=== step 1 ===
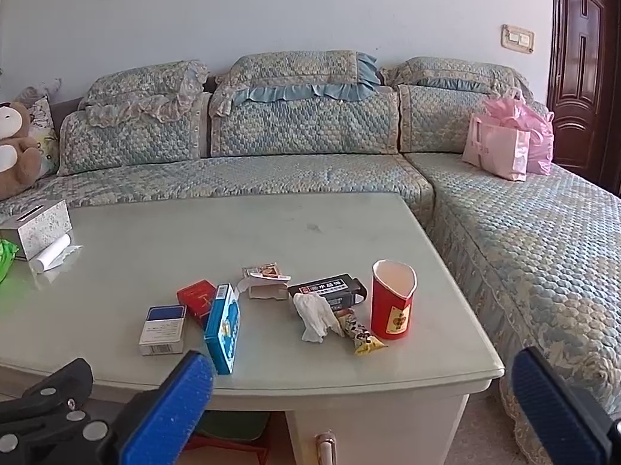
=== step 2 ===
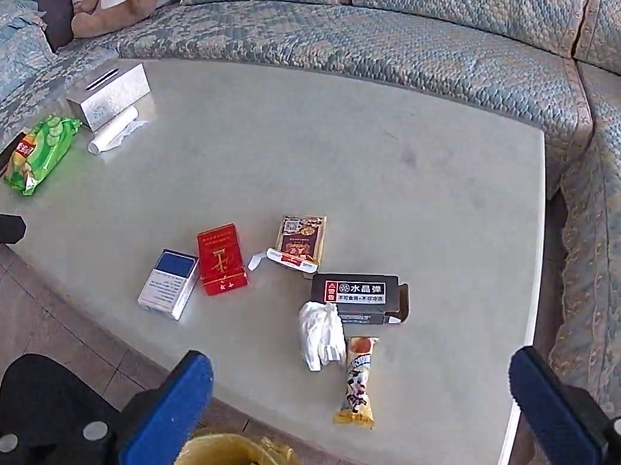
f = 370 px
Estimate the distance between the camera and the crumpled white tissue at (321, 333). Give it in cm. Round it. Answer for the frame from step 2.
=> 37
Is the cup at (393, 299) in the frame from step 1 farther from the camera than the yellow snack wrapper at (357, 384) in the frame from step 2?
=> yes
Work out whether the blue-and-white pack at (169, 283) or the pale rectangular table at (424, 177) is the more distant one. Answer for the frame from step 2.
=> pale rectangular table
